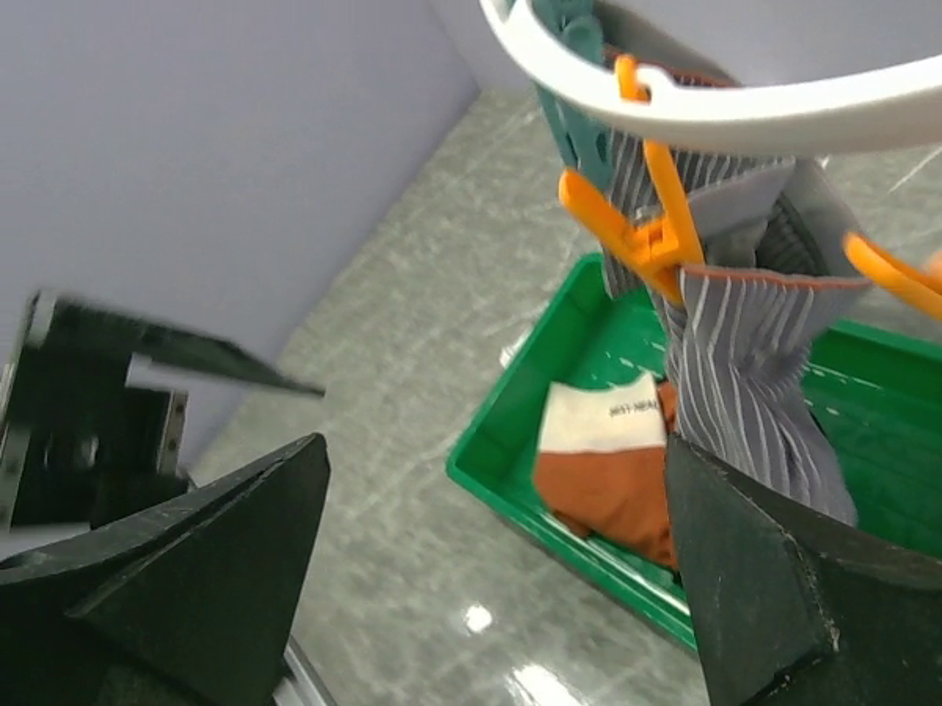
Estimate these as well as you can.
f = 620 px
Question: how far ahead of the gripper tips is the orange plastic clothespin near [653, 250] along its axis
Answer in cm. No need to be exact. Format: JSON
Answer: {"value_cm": 5}

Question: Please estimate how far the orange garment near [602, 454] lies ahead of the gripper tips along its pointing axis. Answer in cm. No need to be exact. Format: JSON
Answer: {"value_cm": 19}

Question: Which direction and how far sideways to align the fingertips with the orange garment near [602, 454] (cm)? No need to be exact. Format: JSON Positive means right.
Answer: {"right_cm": 8}

